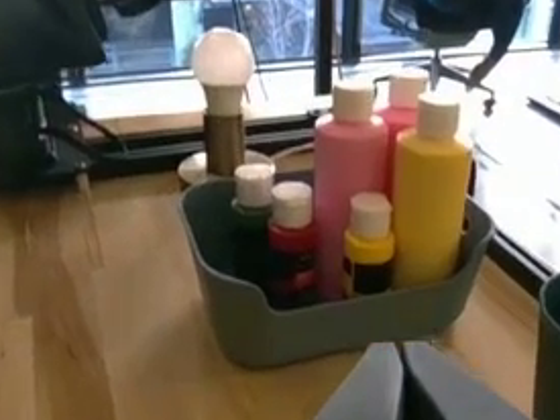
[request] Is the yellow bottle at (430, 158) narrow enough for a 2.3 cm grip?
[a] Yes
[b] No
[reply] [b]
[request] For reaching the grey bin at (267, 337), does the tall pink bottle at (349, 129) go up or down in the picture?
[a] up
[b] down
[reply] [b]
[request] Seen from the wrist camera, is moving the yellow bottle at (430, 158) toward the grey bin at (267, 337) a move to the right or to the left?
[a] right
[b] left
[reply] [b]
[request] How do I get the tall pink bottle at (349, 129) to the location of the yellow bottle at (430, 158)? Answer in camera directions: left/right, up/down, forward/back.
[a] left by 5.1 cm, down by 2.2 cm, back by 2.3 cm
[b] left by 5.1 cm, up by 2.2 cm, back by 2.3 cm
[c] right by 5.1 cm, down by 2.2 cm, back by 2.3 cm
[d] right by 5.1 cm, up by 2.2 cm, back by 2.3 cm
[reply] [c]
